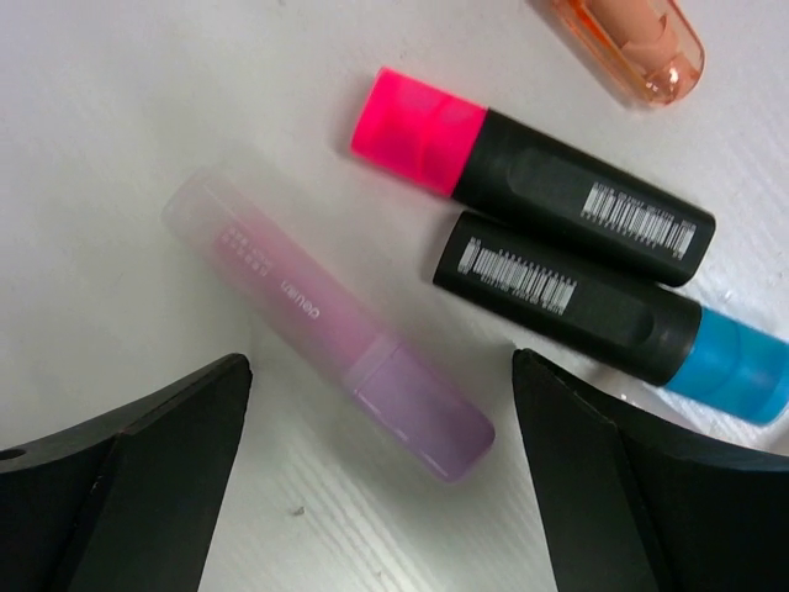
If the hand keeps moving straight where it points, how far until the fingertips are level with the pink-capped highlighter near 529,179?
27mm
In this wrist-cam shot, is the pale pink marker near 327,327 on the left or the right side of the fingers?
left
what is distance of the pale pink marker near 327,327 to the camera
147mm
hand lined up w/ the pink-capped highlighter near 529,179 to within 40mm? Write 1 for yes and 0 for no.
0
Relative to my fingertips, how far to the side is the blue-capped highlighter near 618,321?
right 65mm
